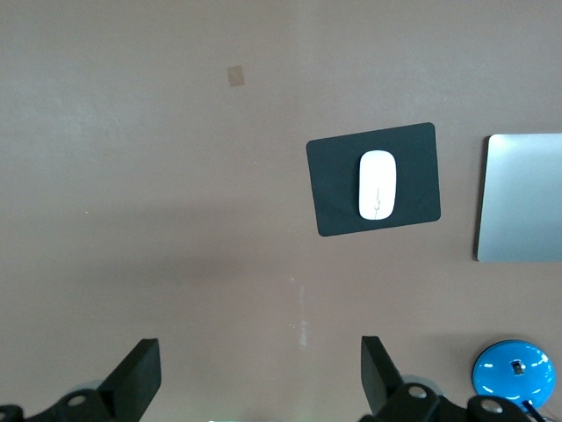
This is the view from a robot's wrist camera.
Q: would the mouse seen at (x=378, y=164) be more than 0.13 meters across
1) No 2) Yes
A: 1
